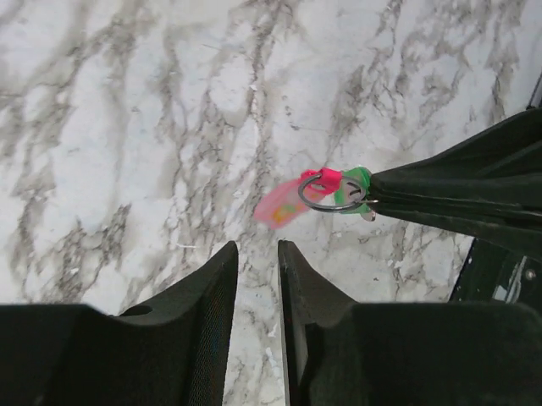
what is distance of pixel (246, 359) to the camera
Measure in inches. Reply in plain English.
The camera's distance to pixel (246, 359) comes out to 14.3in.
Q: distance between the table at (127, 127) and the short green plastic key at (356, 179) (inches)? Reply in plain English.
Going straight from the table at (127, 127) to the short green plastic key at (356, 179) covers 11.9in.
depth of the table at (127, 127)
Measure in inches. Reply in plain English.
The distance between the lens and the table at (127, 127) is 14.2in.
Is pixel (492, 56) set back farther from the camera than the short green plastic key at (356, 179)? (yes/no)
yes
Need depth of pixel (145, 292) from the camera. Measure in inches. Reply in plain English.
The z-distance from the camera to pixel (145, 292) is 14.0in.
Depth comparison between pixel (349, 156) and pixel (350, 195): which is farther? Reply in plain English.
From the camera's viewpoint, the farther of pixel (349, 156) and pixel (350, 195) is pixel (349, 156).
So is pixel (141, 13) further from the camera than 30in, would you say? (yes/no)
no
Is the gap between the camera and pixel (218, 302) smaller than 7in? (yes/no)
yes
